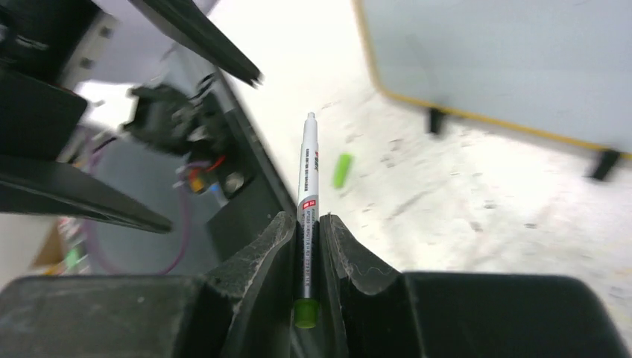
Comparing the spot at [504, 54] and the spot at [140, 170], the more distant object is the spot at [140, 170].
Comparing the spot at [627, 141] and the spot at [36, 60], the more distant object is the spot at [627, 141].
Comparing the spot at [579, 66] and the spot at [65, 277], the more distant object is the spot at [579, 66].
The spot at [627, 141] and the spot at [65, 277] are 33 centimeters apart.
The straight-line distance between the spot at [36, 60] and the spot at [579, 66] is 32 centimeters.
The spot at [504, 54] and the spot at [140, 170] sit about 66 centimeters from each other.
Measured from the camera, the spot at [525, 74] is 25 centimeters away.
